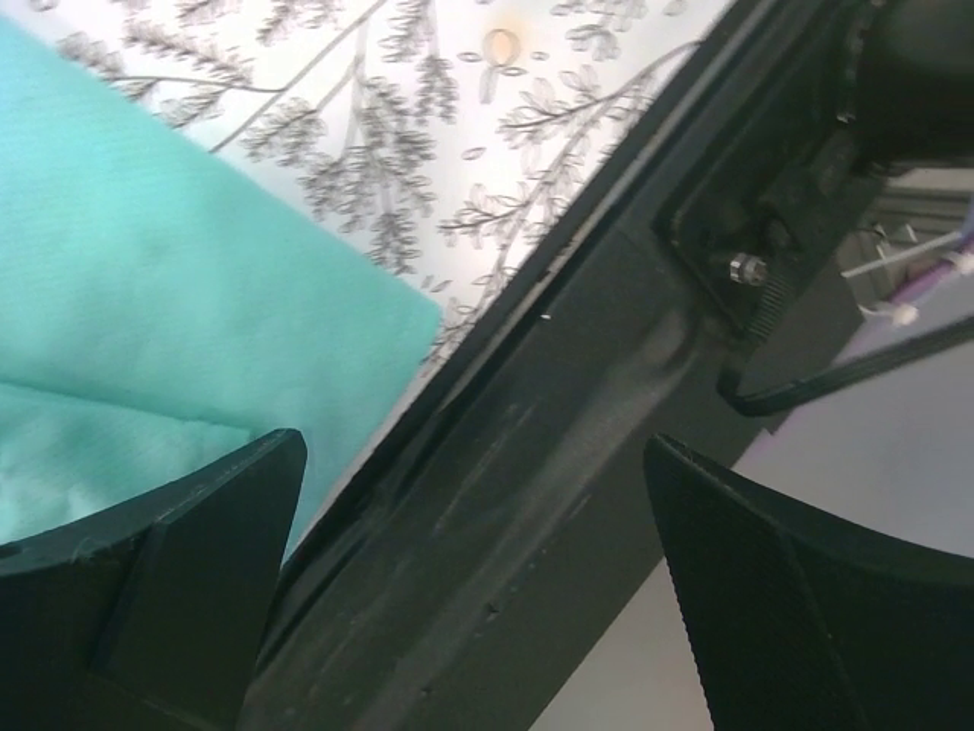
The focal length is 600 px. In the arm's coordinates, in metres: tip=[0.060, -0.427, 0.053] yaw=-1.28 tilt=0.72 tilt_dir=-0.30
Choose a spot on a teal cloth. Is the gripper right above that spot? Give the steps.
Teal cloth: at (168, 290)
Spot straight below the gripper: (417, 397)
Gap right in the image: about -0.063 m
Gap up in the image: about 0.037 m
Image right, in the arm's axes = (cos(yaw), sin(yaw)) = (cos(-1.28), sin(-1.28)) = (0.287, -0.958)
Image up, in the arm's axes = (-sin(yaw), cos(yaw)) = (0.958, 0.287)
Move = gap right * image right + gap up * image up = -0.063 * (0.287, -0.958) + 0.037 * (0.958, 0.287) = (0.017, 0.071) m
Target = tip + move = (0.060, -0.427) + (0.017, 0.071) = (0.077, -0.356) m
Distance to move = sqrt(0.017^2 + 0.071^2) = 0.073 m
Lined up (within 0.02 m)? 0.073 >= 0.02, so no
